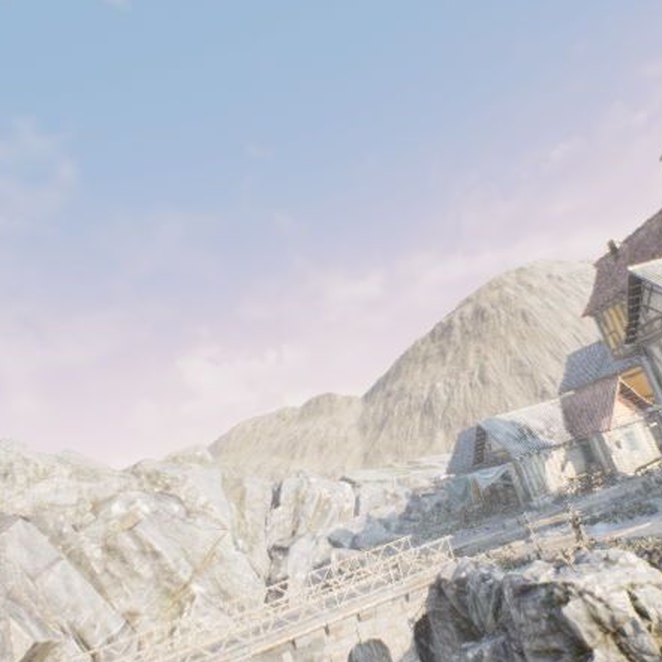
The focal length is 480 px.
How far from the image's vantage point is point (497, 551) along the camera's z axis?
1930 centimetres

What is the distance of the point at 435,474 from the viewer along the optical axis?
48939mm

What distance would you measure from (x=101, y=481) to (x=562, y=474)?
33.1 m

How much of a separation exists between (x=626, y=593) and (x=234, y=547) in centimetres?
2916

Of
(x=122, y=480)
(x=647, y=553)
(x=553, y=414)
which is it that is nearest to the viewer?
(x=647, y=553)

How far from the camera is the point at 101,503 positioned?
1302 inches

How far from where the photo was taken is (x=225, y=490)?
41291 millimetres

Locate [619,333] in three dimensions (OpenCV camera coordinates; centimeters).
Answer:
(1547, 29, 2518)

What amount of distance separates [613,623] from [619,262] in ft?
65.3

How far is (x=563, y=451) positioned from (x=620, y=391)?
5523 millimetres

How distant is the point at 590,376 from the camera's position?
36634 mm

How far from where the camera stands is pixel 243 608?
31.7 meters

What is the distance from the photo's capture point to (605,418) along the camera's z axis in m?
29.9

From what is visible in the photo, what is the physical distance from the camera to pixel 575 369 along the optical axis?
39.1 meters

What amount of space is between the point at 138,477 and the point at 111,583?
10598 millimetres

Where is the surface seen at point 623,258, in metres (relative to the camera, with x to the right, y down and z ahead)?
(15.70, -3.68, 25.58)

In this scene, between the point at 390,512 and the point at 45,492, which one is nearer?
the point at 45,492

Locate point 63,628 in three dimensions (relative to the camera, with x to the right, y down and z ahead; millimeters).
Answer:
(-13861, 15599, 23892)

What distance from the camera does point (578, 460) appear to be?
104ft

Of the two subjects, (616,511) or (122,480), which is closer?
(616,511)

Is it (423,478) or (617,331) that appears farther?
(423,478)

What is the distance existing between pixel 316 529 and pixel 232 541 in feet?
21.5

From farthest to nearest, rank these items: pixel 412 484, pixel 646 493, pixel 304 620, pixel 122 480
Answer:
pixel 412 484 > pixel 122 480 > pixel 646 493 > pixel 304 620
